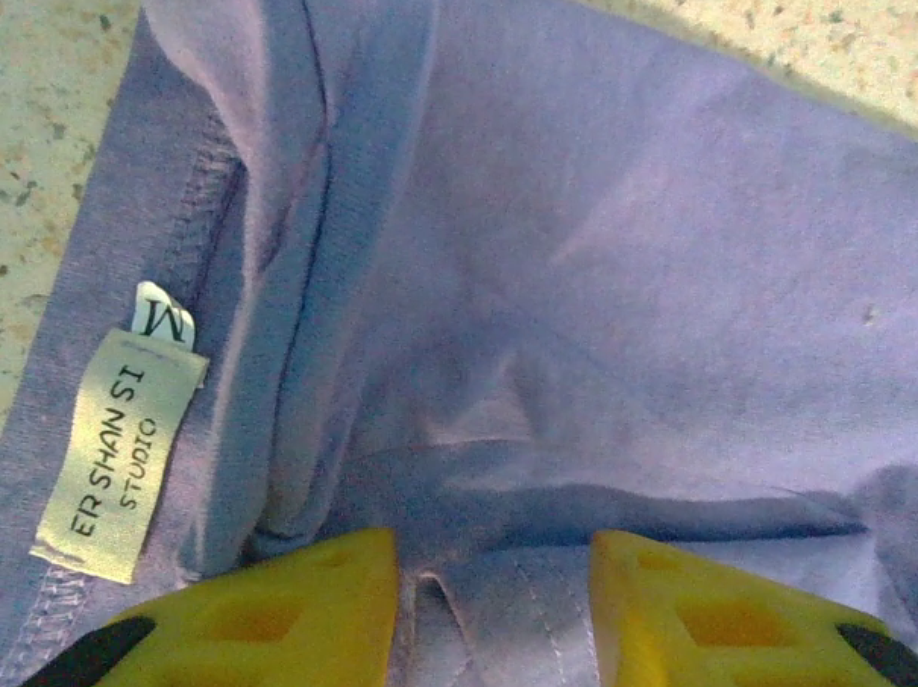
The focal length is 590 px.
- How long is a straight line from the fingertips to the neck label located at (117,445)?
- ~6.3 centimeters
